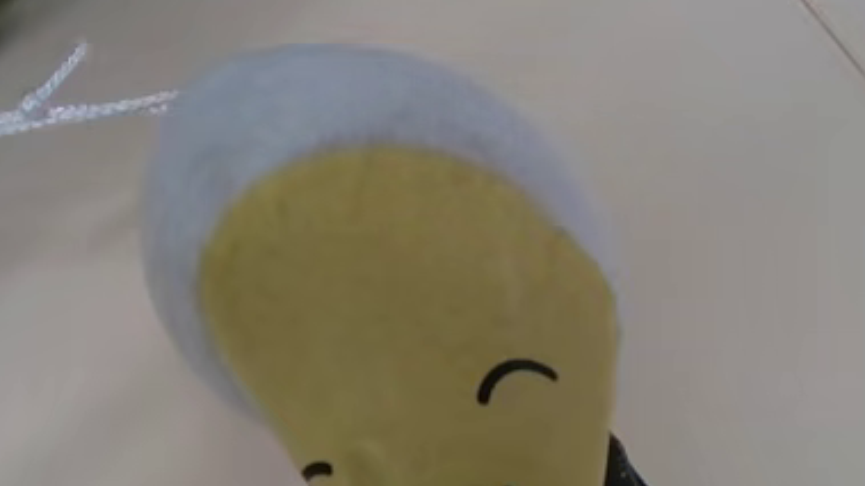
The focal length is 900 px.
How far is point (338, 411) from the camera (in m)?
0.064
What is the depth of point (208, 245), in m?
0.074
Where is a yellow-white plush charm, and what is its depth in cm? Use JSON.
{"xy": [375, 249], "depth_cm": 6.9}
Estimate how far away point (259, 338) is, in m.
0.068
